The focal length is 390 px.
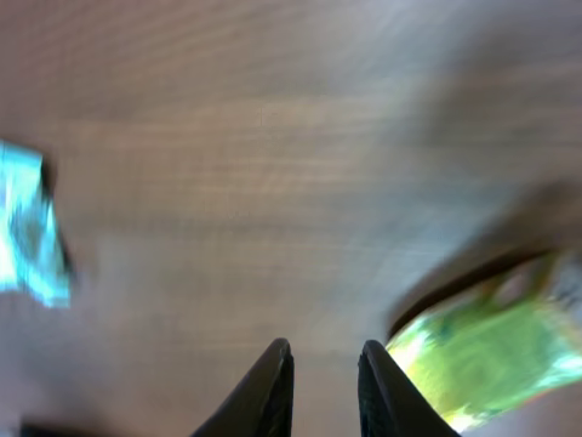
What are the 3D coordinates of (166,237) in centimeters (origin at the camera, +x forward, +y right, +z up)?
(29.3, -8.9, -1.4)

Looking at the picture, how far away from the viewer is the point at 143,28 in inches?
8.86

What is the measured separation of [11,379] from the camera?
0.510 m

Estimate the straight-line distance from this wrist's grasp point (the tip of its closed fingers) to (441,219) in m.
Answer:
0.139

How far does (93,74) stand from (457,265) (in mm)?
248

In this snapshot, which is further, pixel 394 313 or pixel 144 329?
pixel 144 329

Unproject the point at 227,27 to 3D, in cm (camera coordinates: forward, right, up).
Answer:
(20.6, -3.3, 9.9)

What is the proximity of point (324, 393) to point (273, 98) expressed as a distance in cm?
22.5

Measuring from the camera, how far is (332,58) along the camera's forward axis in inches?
7.57

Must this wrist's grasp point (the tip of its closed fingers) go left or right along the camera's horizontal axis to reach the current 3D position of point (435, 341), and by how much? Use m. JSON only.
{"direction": "right", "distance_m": 0.070}

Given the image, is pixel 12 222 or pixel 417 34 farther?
pixel 12 222

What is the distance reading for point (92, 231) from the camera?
32.2cm

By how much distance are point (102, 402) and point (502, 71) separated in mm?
494

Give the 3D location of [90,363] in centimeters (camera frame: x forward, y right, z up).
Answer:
(42.2, -20.5, -14.9)

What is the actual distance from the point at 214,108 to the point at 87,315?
0.257m

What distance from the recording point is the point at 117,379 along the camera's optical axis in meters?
0.416

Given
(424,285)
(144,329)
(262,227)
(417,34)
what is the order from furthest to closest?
(144,329)
(262,227)
(424,285)
(417,34)

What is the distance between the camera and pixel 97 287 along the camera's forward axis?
0.354 m

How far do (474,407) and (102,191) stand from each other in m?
0.277

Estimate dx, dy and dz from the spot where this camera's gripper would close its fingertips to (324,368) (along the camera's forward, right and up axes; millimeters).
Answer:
(199, 18, -78)

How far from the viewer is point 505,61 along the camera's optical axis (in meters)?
0.164

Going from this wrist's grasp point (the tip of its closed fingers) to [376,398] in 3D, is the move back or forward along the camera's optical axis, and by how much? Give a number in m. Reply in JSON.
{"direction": "back", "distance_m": 0.024}

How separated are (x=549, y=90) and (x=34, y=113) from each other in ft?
1.042

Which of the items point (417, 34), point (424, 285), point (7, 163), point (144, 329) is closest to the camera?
point (417, 34)

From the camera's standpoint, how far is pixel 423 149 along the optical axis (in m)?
0.195

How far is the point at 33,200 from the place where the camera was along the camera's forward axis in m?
0.305

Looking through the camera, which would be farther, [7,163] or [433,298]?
[7,163]
